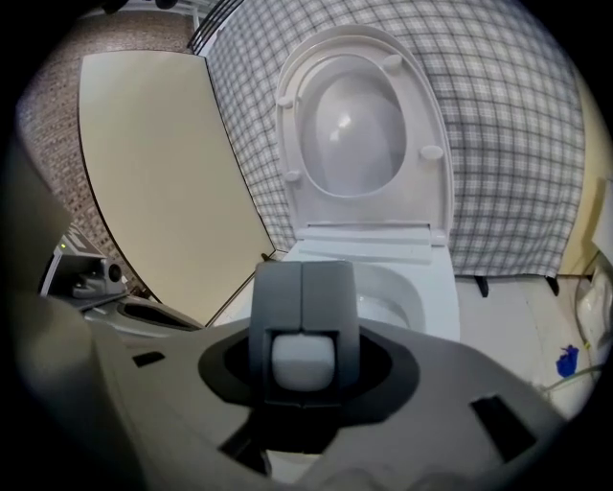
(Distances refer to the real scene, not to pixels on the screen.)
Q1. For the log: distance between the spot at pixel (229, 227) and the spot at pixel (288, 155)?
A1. approx. 29.5 inches

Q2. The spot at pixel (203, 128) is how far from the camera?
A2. approx. 26.1 inches

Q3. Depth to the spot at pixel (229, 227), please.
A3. approx. 35.3 inches

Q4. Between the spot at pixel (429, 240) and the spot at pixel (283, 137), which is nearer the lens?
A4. the spot at pixel (429, 240)

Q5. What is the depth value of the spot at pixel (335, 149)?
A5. approx. 12.3 inches

